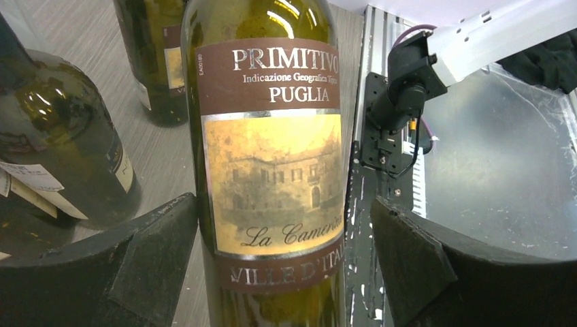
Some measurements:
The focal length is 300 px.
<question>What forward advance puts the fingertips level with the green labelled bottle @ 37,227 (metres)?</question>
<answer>0.04</answer>
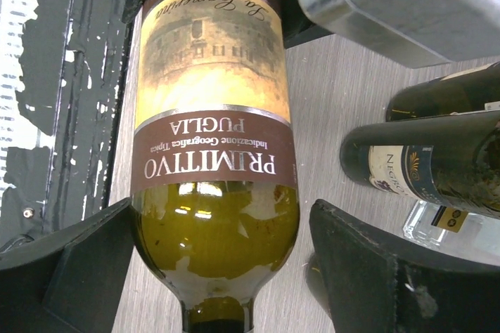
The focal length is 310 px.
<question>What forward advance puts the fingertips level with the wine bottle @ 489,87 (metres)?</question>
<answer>0.12</answer>
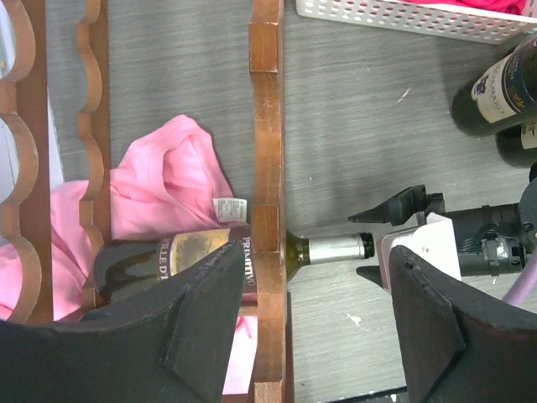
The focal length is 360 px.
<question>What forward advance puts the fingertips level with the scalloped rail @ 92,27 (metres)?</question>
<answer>0.33</answer>
